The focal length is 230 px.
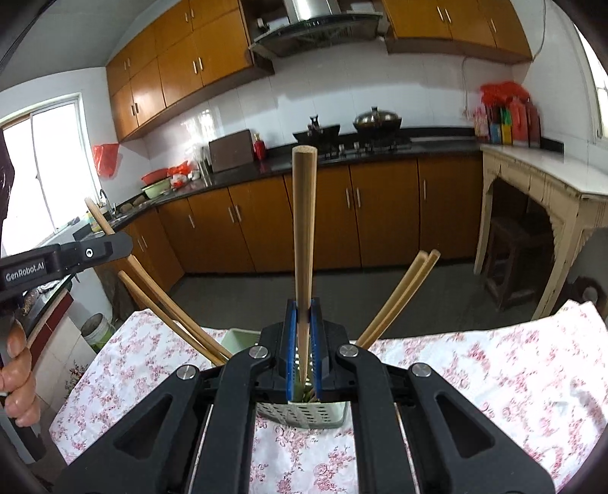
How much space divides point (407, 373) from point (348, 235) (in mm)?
1356

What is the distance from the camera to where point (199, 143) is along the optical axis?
73.62 inches

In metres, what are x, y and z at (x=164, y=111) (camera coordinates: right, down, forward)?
(-1.147, -1.112, 1.445)

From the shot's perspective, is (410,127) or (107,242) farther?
(410,127)

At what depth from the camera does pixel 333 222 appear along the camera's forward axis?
4.505 ft

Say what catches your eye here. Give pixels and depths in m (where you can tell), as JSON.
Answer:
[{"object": "perforated green utensil basket", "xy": [304, 414], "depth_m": 0.216}, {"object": "counter", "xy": [494, 380]}]

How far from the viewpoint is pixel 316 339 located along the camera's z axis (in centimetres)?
8.8

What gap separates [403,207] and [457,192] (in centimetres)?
34.6

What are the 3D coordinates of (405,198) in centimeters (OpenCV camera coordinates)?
(56.3, -26.5, 119.5)

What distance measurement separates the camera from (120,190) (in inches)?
67.84

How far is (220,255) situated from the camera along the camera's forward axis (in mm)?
1706

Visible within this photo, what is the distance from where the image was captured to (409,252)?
4.481 ft

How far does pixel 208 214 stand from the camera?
1.534 meters

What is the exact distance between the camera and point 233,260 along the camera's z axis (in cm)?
170.6

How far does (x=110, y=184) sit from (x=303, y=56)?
2026 millimetres

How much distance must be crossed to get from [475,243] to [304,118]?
59.12 inches

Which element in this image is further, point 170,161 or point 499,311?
point 170,161

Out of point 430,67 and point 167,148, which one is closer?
point 430,67
